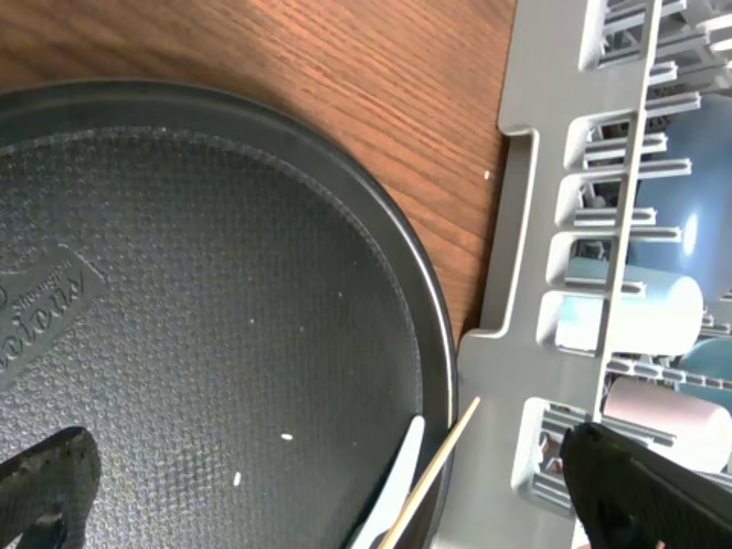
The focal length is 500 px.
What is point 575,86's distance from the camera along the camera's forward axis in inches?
13.52

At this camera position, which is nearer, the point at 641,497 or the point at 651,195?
the point at 641,497

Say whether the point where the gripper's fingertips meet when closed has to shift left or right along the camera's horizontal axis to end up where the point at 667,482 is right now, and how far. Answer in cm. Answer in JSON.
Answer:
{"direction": "right", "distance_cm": 5.0}

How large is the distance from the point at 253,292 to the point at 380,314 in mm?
90

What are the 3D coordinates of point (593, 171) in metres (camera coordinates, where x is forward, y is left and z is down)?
(0.327, -0.145, -0.066)

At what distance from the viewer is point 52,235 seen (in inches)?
7.50

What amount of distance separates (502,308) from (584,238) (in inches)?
2.77

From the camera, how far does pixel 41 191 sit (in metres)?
0.19

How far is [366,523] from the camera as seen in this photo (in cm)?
30.6

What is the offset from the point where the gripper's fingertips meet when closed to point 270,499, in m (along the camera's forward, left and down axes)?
(0.170, 0.045, 0.088)

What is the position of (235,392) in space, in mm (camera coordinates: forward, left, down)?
(248, 67, 60)

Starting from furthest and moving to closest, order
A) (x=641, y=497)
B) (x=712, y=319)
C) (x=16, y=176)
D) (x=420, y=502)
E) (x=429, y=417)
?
(x=712, y=319) → (x=429, y=417) → (x=420, y=502) → (x=16, y=176) → (x=641, y=497)

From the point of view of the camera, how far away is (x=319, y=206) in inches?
10.89

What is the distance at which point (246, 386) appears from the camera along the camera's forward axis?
25.2 cm

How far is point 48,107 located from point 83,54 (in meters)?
0.04

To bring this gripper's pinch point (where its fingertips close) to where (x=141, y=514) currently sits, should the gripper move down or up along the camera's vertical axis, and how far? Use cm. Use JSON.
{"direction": "down", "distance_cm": 7.7}

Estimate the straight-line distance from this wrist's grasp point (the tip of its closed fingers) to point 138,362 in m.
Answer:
0.15

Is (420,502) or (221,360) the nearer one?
(221,360)

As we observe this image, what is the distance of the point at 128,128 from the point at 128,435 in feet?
0.44

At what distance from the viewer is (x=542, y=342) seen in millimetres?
329

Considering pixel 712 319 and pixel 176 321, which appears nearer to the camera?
pixel 176 321

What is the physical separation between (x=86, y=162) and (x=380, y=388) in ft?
0.68

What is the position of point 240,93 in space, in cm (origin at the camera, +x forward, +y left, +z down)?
(24.6, 6.4, -9.1)

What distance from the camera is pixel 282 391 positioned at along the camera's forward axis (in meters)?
0.27

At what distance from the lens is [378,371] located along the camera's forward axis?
0.31m

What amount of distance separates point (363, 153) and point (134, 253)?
148 millimetres

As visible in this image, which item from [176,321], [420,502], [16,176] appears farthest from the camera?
[420,502]
